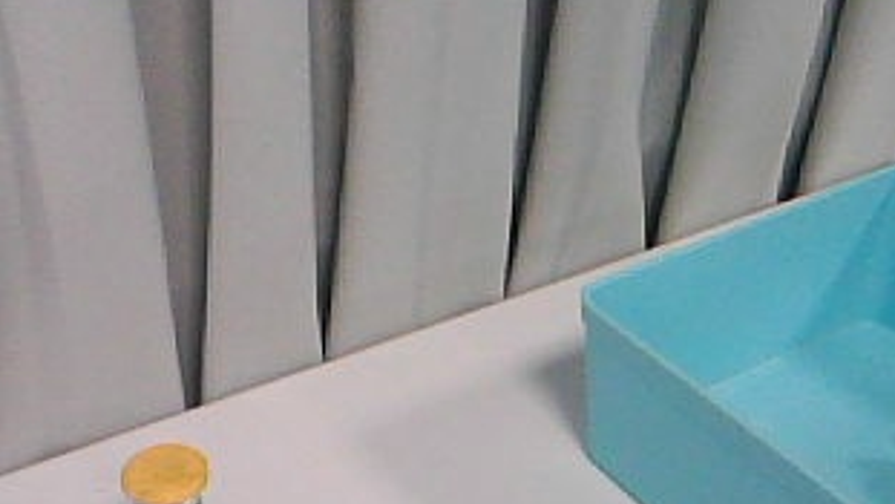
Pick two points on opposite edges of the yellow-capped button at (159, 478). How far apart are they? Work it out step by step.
Actual size ~ 3.7 cm
Edge pixels: (122, 478), (208, 478)
Size in the image = 208 - 122 = 86 px
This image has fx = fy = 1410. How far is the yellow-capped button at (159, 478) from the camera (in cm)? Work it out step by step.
Distance from the camera = focal length * actual size / size in the image = 1410 * 3.7 / 86 = 60.7 cm
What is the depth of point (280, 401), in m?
0.77
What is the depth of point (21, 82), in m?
0.59
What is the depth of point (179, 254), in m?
0.72
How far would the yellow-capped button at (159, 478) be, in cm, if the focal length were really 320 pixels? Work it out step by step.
Distance from the camera = focal length * actual size / size in the image = 320 * 3.7 / 86 = 13.8 cm
